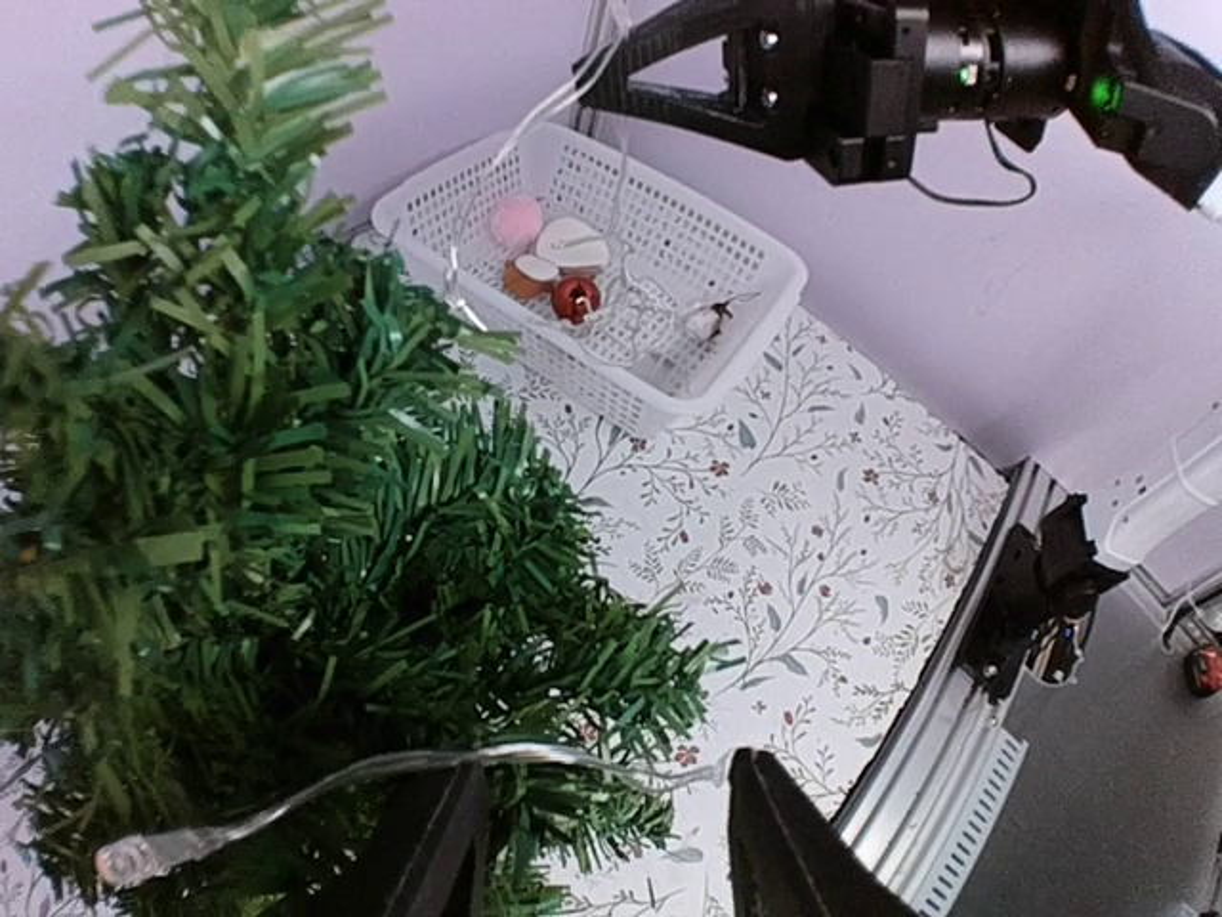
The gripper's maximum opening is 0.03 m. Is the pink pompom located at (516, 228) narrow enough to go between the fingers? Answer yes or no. no
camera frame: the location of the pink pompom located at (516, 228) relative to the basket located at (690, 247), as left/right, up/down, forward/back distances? left: 0.180 m, then up: 0.020 m, then back: 0.005 m
